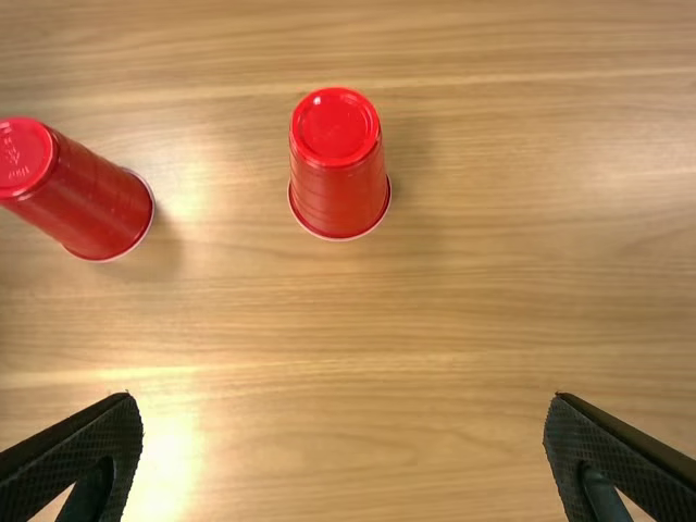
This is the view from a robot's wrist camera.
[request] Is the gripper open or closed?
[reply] It is open.
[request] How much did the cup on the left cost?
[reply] I can't tell its price from the photo.
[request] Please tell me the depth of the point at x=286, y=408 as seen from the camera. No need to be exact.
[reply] 354 millimetres.
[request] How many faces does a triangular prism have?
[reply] A triangular prism has five faces.
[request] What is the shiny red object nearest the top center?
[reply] It is an upside-down cup.
